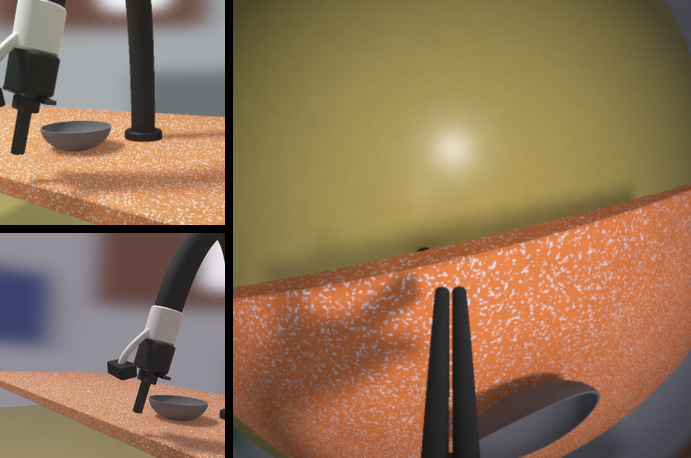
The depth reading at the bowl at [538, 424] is 185mm.
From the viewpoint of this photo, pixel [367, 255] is 1029mm away.
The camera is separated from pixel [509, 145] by 1055mm.
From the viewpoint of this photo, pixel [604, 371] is 212mm away.
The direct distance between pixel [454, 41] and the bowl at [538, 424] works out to 1400mm.
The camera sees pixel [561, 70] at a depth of 1009mm.
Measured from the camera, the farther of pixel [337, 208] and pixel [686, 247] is pixel [337, 208].
